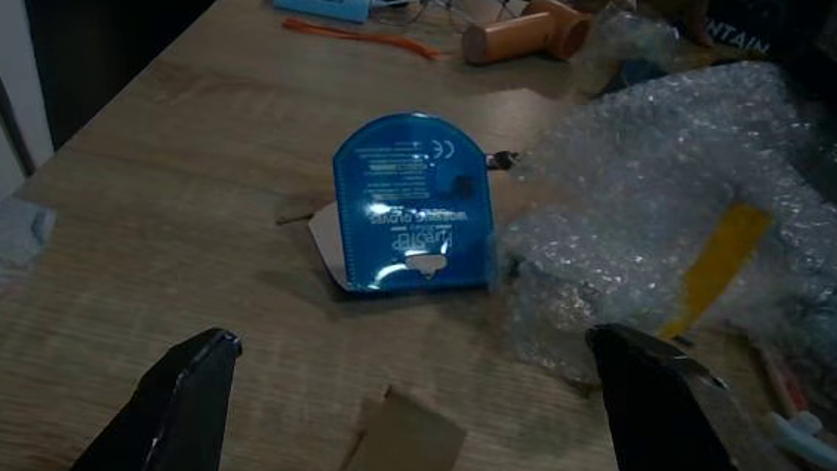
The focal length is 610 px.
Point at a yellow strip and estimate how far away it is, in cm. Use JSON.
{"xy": [714, 249], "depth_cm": 24.7}
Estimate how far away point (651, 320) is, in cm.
23.3
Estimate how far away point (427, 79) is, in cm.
45.8
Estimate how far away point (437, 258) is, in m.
0.259
